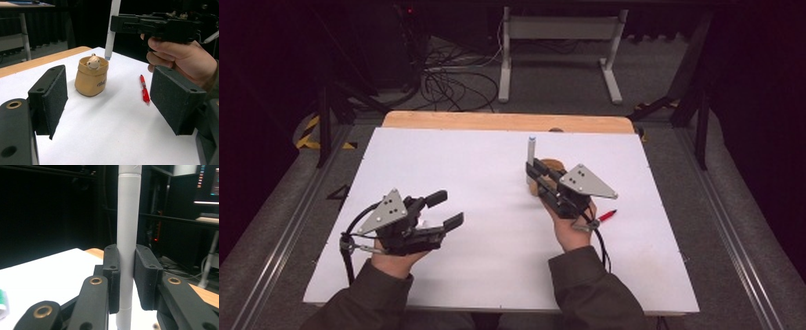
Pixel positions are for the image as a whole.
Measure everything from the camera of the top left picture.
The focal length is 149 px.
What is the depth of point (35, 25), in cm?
226.7
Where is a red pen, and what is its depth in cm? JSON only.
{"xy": [144, 89], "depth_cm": 40.3}
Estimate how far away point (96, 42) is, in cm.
144.9
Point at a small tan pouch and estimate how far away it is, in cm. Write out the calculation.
Position in the image: (91, 79)
Edge pixels: (77, 73), (106, 79)
Size in the image = √((106 - 77)² + (79 - 73)²) = 30 px
True size ≈ 7.5 cm
Distance from the camera = focal length × true size / size in the image = 149 × 7.5 / 30 = 37.2 cm
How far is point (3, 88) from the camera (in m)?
0.372
